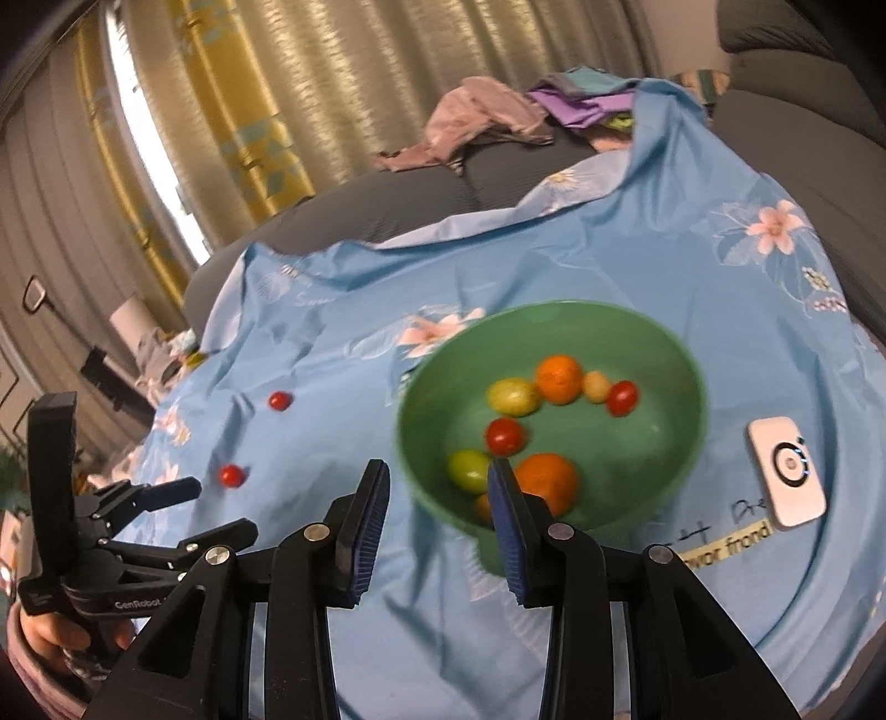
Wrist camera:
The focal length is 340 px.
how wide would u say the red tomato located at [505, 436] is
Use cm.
3.0cm.
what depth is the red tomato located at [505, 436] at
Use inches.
9.9in.
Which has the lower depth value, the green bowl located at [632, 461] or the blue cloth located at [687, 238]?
The green bowl.
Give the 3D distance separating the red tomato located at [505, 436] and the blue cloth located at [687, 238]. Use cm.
47.7cm.
